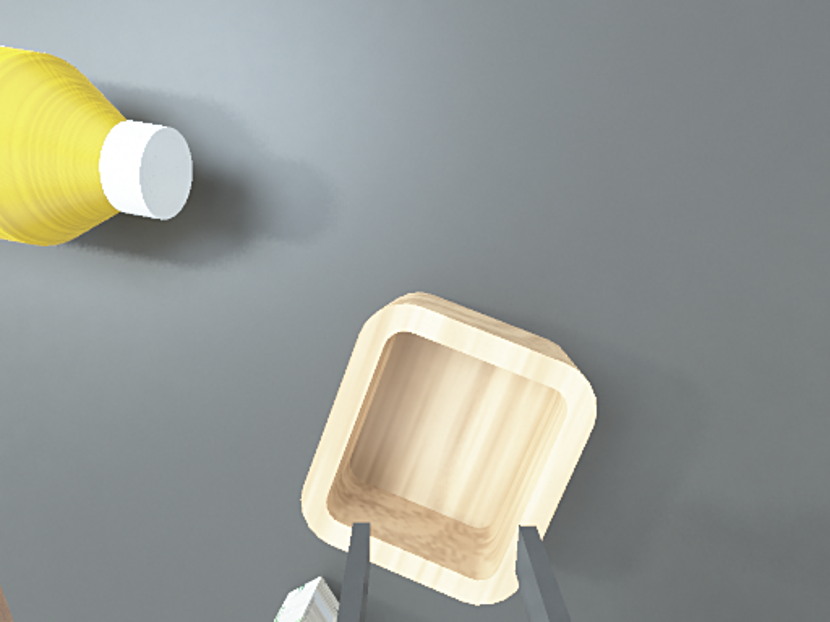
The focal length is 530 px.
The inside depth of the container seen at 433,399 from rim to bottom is 3 cm.
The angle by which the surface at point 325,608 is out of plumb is 0°.
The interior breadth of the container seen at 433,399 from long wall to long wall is 6 cm.
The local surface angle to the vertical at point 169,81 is 90°.
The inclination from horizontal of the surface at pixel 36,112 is 43°.
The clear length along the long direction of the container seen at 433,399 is 7 cm.
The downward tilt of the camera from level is 80°.
